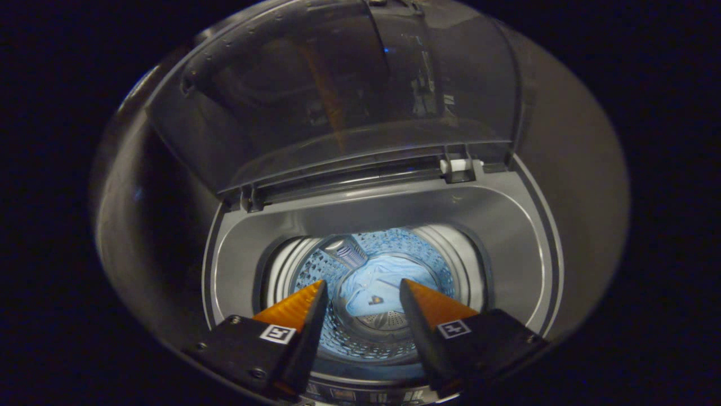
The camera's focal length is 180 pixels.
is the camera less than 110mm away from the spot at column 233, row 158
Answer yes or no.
No.
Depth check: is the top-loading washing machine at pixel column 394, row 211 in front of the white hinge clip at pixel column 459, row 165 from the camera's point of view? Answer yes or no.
No.
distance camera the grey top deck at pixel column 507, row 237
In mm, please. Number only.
128
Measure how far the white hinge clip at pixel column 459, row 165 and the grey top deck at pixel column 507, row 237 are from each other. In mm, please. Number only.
86
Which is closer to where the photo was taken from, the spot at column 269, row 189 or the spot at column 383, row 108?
spot at column 383, row 108
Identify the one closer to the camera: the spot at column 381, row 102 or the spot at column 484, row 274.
spot at column 381, row 102
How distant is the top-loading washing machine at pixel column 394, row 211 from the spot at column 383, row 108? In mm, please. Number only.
113
